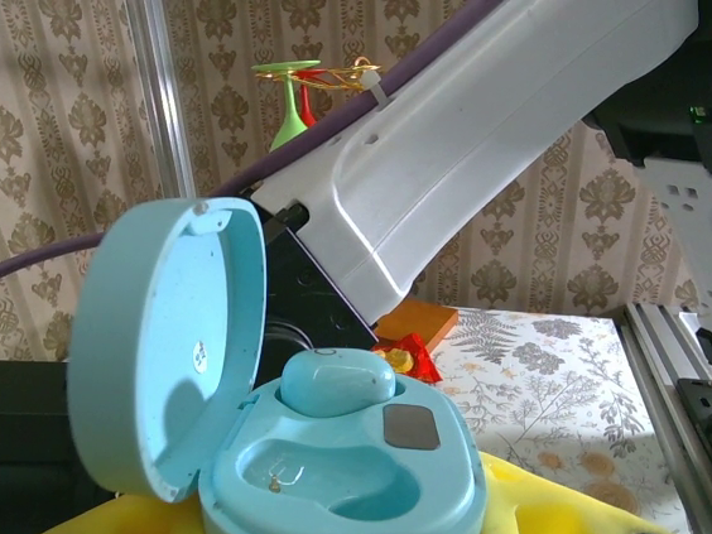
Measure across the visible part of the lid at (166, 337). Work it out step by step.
Physical span ≈ 3.7 cm
Edge pixels: (142, 492), (189, 199)
Span in pixels = sqrt((189 - 142)^2 + (492 - 199)^2) = 297 px
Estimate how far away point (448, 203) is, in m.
0.185
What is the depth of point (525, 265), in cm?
73.4
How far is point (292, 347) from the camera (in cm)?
15.1
